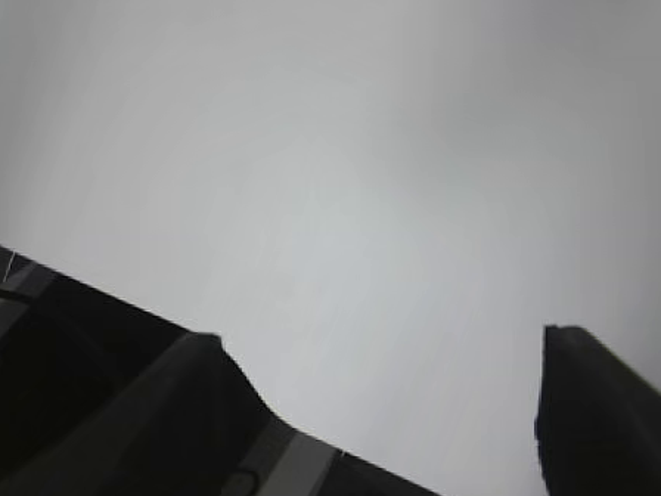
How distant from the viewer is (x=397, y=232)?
313mm

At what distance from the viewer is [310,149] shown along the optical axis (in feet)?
1.034

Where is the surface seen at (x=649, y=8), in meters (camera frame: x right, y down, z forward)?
(0.125, -0.094, 0.274)

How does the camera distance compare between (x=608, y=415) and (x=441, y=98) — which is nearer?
(x=608, y=415)

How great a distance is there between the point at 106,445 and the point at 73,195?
27.3cm

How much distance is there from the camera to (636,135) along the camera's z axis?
284 millimetres

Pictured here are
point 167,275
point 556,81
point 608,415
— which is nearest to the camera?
point 608,415

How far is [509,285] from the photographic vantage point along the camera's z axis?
30.7 cm

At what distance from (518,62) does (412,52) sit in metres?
0.044

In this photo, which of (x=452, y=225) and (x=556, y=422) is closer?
(x=556, y=422)

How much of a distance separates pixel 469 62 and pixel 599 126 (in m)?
0.059

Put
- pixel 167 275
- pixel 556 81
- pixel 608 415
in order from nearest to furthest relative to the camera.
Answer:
pixel 608 415, pixel 556 81, pixel 167 275

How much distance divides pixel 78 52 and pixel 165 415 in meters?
0.270

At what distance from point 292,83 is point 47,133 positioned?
11.4cm

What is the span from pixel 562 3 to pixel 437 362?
0.524 feet

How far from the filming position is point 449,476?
1.080 feet

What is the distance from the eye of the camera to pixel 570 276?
0.986ft

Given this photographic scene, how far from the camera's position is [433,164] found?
12.00 inches

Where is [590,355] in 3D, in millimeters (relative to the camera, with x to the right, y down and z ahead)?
(38, 15, 102)

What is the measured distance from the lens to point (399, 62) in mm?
301

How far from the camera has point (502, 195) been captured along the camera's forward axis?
11.83 inches

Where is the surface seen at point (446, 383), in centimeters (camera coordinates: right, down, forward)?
(5.2, 6.0, 32.2)
